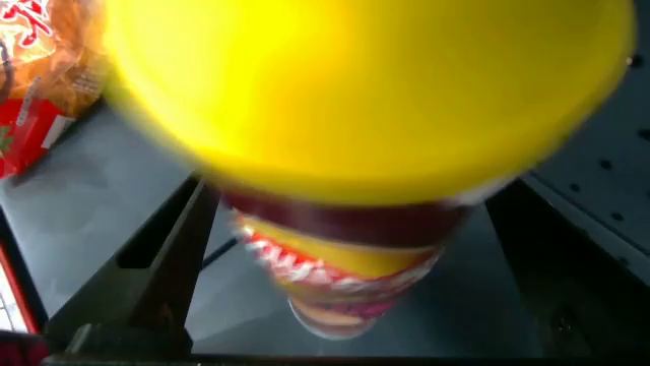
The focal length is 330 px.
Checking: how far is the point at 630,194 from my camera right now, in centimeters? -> 17.3 cm
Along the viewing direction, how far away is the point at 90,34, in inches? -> 10.0 in
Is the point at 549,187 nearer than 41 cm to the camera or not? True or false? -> true
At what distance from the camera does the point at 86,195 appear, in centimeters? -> 25.9 cm
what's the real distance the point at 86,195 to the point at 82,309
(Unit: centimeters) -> 23.6 cm
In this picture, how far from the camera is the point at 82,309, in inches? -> 2.6 in
